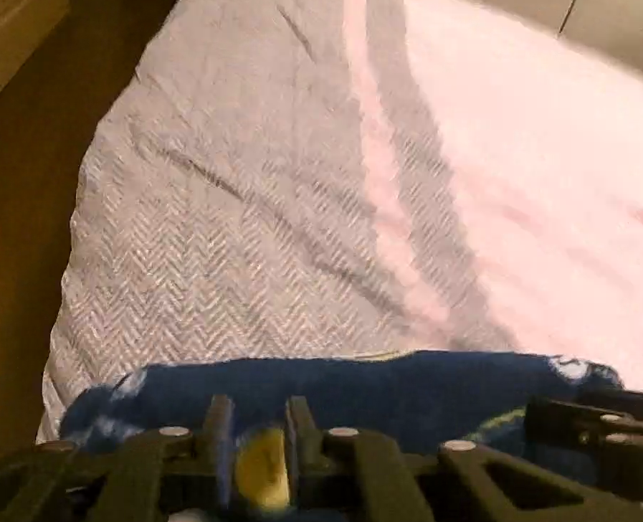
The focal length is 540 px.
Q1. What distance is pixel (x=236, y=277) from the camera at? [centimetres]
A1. Looks like 37.9 centimeters.

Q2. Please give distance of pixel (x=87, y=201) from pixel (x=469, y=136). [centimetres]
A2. I'd say 40.7 centimeters.

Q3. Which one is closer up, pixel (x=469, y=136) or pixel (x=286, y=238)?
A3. Pretty sure it's pixel (x=286, y=238).

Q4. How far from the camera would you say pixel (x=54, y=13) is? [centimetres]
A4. Roughly 157.2 centimeters from the viewpoint.

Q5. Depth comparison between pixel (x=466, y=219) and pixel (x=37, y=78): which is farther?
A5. That would be pixel (x=37, y=78).

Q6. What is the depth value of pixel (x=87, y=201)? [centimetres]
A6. I'd say 41.1 centimeters.

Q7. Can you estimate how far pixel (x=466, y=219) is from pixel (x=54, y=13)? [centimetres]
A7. Around 173.5 centimeters, point to point.

